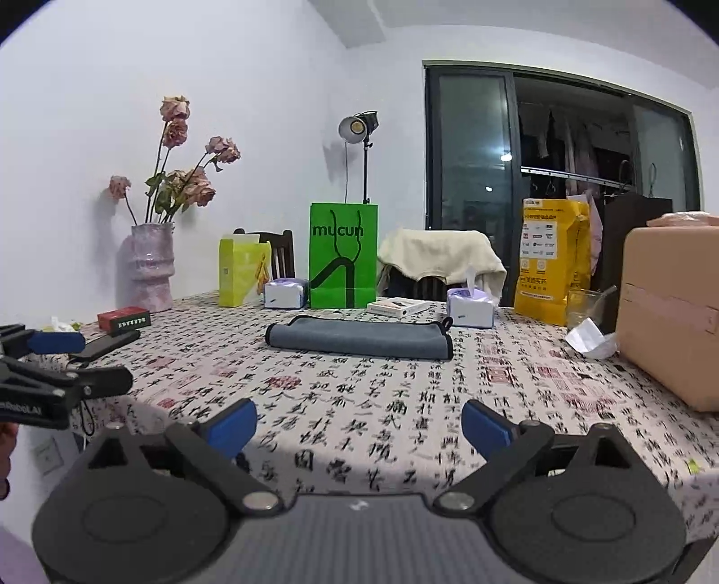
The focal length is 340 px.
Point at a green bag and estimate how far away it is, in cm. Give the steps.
Pixel: (343, 255)
Edges: (309, 255), (376, 256)
Size in the image = sqrt((376 - 309)^2 + (256 - 255)^2) = 67 px
Real size: about 16.9 cm
Depth = focal length * real size / size in the image = 340 * 16.9 / 67 = 85.8 cm
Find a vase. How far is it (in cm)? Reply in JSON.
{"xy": [151, 269], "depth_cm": 73.1}
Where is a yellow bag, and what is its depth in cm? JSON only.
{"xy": [551, 263], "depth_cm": 70.0}
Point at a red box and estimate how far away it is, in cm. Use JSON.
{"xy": [122, 319], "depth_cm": 57.3}
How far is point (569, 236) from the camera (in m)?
0.659
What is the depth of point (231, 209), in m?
1.180
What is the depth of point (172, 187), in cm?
71.4
